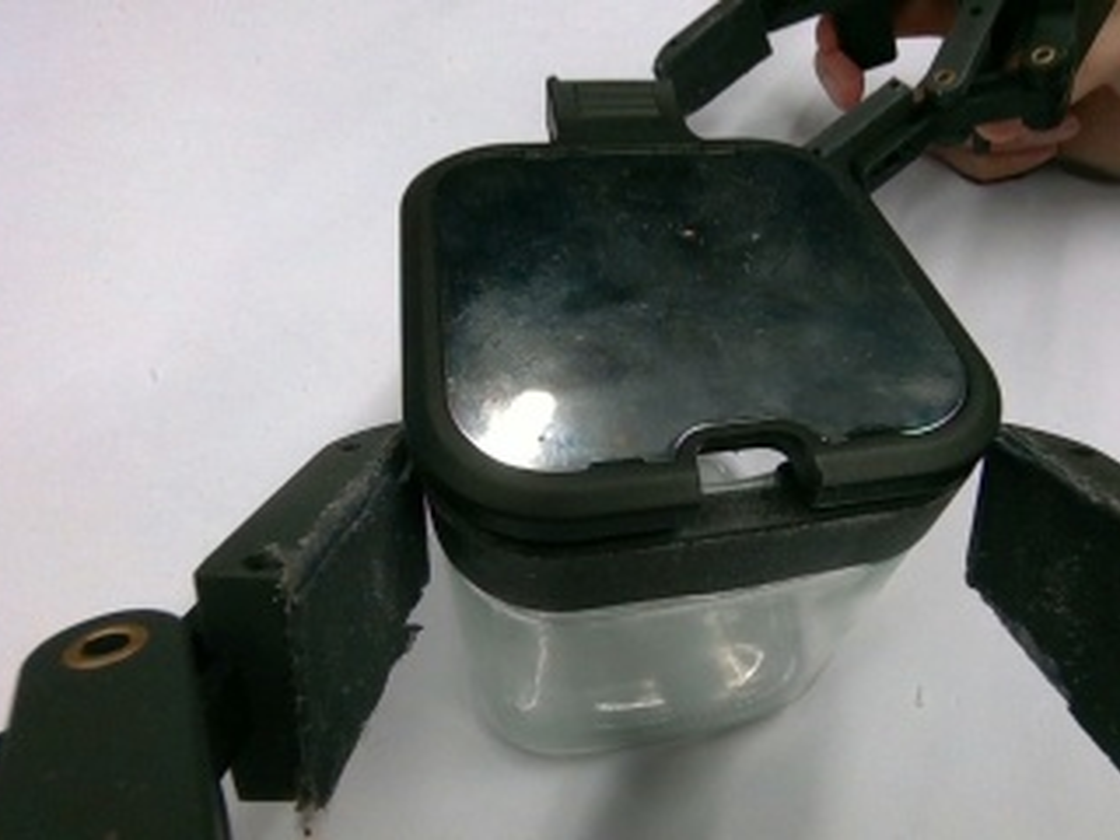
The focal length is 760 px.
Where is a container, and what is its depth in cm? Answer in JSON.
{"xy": [677, 320], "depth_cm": 10.3}
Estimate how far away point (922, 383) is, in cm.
9.8
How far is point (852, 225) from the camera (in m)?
0.120
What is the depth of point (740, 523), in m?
0.090
